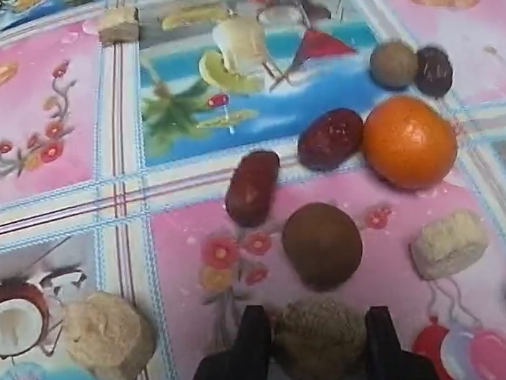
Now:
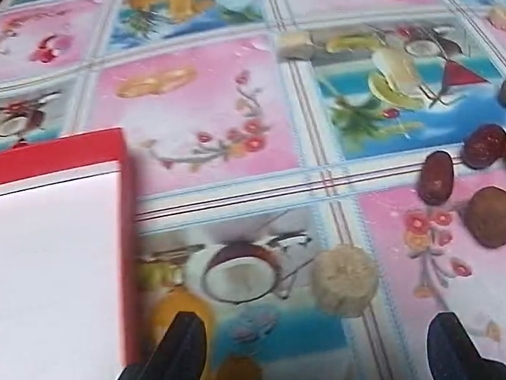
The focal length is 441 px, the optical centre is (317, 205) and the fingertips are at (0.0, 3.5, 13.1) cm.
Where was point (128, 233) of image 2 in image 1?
out of view
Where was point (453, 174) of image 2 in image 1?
[277, 181]
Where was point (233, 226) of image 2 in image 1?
[10, 259]
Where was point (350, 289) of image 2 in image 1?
[101, 354]
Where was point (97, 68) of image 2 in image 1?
out of view
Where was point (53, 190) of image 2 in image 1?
out of view
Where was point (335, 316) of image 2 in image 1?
out of view
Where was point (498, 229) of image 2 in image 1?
[324, 265]
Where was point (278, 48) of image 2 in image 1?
[99, 30]
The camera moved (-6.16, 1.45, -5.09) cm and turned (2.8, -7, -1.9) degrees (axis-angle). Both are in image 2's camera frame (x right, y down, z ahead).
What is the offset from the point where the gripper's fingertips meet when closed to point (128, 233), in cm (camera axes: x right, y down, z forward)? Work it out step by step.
Same point in image 1: out of view, so can't triangulate
Depth by eye ~ 17.5 cm
Right of the camera ~ -8.0 cm
Down from the camera ~ 1.2 cm
From the fingertips = (right, down, depth) - fingertips = (-8.0, 1.2, 17.5) - (0.0, 3.5, 13.1) = (-8.0, -2.3, 4.4) cm
Between the fingers? no
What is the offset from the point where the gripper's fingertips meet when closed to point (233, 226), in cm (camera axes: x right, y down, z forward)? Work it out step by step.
Same point in image 1: (10, 259)
Lens distortion: too large to triangulate
Depth by eye ~ 20.1 cm
Right of the camera = (x - centre x) * depth / focal length = (233 - 317) * 20.1 / 441 = -3.8 cm
Down from the camera = (y - centre y) * depth / focal length = (226 - 205) * 20.1 / 441 = 1.0 cm
From the fingertips = (right, down, depth) - fingertips = (-3.8, 1.0, 20.1) - (0.0, 3.5, 13.1) = (-3.8, -2.5, 7.0) cm
Between the fingers? no
